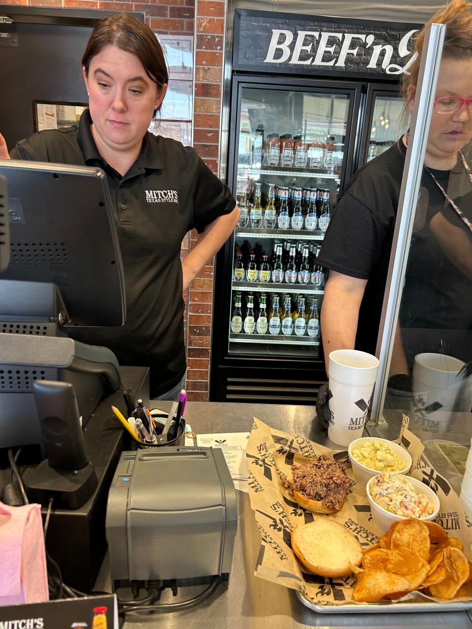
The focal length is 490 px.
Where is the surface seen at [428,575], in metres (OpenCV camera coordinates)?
(0.29, 0.40, 0.74)

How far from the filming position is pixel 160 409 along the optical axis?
1.33 m

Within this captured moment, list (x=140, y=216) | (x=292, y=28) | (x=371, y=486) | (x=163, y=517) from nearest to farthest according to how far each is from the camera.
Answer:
(x=163, y=517) → (x=371, y=486) → (x=140, y=216) → (x=292, y=28)

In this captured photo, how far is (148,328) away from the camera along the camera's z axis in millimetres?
1658

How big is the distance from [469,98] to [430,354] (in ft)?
1.96

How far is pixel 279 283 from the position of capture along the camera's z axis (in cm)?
305

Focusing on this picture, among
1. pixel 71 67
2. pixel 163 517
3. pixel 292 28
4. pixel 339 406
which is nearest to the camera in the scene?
pixel 163 517

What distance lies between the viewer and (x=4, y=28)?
2.94 m

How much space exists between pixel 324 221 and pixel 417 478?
221 centimetres

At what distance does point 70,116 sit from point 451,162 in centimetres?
264

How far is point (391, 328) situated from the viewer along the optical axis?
49.7 inches

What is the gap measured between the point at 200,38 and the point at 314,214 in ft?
3.78

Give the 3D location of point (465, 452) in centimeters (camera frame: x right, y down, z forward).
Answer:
(44, 27, 93)

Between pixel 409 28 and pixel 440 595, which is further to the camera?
pixel 409 28

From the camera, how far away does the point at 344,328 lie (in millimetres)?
1480

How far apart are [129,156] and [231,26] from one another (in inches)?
53.7

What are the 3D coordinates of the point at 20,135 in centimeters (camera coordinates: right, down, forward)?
(-138, -115, 312)

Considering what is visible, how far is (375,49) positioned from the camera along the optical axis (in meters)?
2.55

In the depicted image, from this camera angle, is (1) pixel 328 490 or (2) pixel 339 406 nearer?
(1) pixel 328 490

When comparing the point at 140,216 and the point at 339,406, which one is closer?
the point at 339,406

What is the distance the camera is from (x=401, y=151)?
4.92 ft

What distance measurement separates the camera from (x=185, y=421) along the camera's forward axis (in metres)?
1.20

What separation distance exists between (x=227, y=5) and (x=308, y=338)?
195 centimetres
